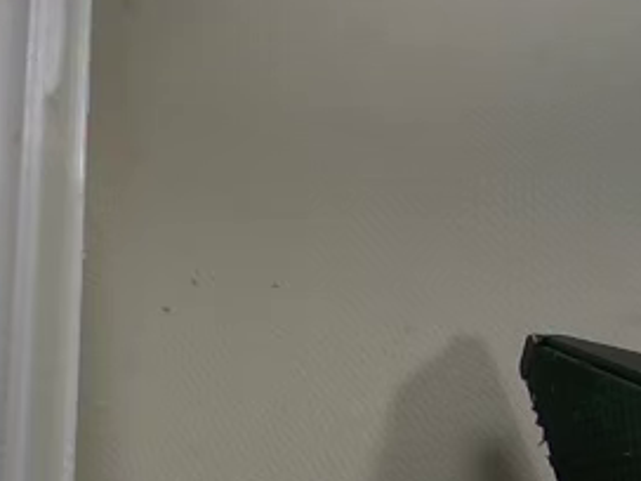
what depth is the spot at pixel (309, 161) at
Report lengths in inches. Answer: 5.0 inches
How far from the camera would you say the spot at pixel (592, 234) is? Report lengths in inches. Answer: 4.9 inches
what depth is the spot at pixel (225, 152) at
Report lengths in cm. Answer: 12.6 centimetres
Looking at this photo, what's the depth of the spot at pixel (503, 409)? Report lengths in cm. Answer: 11.4 centimetres
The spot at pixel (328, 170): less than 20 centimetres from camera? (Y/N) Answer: Y
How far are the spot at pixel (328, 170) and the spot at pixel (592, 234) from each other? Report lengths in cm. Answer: 3.4 centimetres
